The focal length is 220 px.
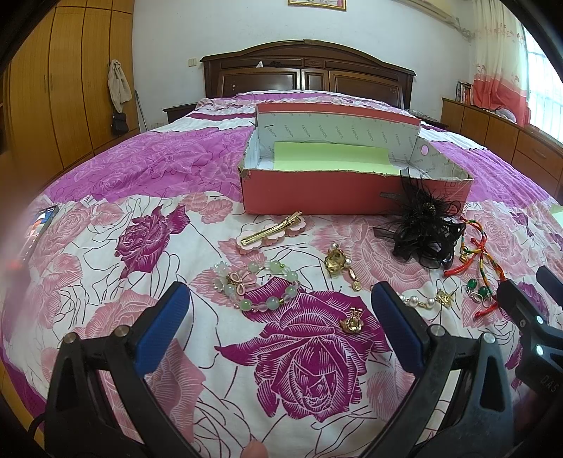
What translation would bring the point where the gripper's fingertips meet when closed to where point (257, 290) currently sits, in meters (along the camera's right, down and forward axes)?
(-0.013, 0.008, 0.007)

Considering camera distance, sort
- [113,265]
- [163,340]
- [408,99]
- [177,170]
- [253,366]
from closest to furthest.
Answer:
[163,340], [253,366], [113,265], [177,170], [408,99]

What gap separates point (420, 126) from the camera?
0.27 meters

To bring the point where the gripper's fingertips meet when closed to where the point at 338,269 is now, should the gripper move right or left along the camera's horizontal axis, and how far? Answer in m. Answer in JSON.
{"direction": "right", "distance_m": 0.044}

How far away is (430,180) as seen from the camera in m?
0.17

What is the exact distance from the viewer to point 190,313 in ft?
0.39

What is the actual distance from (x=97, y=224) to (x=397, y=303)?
283 mm

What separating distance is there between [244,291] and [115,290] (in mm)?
107

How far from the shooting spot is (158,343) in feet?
0.23

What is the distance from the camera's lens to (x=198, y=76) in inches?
64.54

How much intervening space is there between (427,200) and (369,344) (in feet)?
0.45

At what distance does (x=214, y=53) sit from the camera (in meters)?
1.50

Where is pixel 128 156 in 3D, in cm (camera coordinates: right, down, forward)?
(-33.4, -15.4, 38.2)

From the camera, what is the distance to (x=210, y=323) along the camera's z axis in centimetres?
11.5

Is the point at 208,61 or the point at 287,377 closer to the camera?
the point at 287,377

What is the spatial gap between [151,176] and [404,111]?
1754 millimetres

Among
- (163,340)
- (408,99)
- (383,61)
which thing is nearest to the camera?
(163,340)

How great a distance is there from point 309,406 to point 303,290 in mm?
76

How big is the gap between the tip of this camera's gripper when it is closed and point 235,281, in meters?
0.03

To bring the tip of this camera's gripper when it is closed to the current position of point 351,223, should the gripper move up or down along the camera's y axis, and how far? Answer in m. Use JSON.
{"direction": "up", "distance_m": 0.036}

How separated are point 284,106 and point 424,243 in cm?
25.2

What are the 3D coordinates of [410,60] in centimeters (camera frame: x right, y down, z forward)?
(133.1, -165.8, 139.1)

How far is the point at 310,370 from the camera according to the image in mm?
94

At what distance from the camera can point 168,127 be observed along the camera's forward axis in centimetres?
64.1

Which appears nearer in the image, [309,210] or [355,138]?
[309,210]

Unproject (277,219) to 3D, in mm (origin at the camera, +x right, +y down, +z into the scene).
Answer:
(0, -5, 201)

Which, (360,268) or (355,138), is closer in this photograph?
(360,268)
